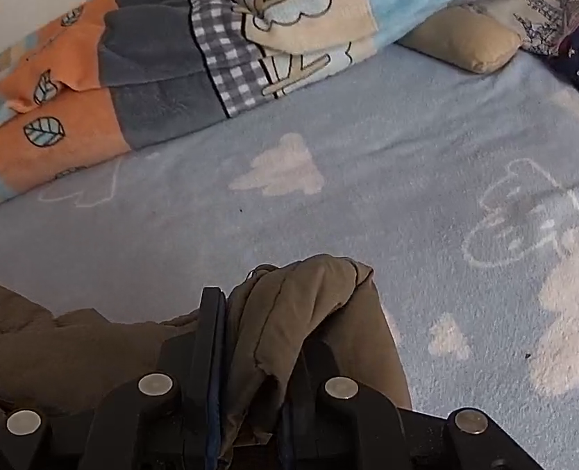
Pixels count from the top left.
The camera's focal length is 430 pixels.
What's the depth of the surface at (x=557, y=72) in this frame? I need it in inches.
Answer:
16.5 inches
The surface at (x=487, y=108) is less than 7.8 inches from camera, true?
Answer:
No
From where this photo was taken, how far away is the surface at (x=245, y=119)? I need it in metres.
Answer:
0.481 metres
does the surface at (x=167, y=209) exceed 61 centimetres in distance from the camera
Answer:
No
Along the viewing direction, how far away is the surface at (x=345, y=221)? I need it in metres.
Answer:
0.343 metres
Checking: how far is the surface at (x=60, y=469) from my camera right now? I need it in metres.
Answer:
0.061 metres
